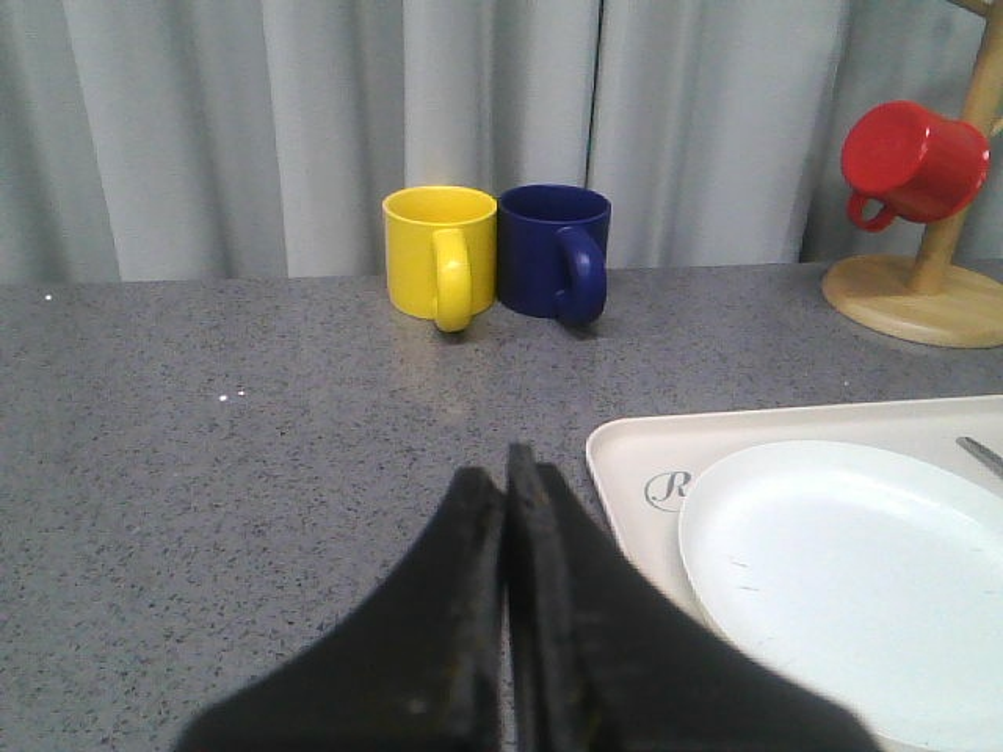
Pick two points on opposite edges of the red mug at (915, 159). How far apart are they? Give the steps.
Actual size ≈ 8.2 cm
Edges: (909, 103), (922, 221)
Apparent size = √((922 − 909)² + (221 − 103)²) = 119 px
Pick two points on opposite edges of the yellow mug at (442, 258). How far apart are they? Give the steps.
Actual size ≈ 8.4 cm
Edges: (386, 258), (494, 258)
Apparent size = 494 − 386 = 108 px
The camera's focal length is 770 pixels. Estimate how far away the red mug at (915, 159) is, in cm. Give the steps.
Distance from the camera = focal length × actual size ÷ apparent size = 770 × 8.2 ÷ 119 = 53.1 cm
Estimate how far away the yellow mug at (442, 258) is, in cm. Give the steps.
Distance from the camera = focal length × actual size ÷ apparent size = 770 × 8.4 ÷ 108 = 59.9 cm
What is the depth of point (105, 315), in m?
0.595
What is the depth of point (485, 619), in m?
0.080
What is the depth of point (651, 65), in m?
0.603
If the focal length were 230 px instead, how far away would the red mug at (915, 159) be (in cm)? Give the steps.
Distance from the camera = focal length × actual size ÷ apparent size = 230 × 8.2 ÷ 119 = 15.8 cm
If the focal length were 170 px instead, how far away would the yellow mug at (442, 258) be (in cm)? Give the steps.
Distance from the camera = focal length × actual size ÷ apparent size = 170 × 8.4 ÷ 108 = 13.2 cm
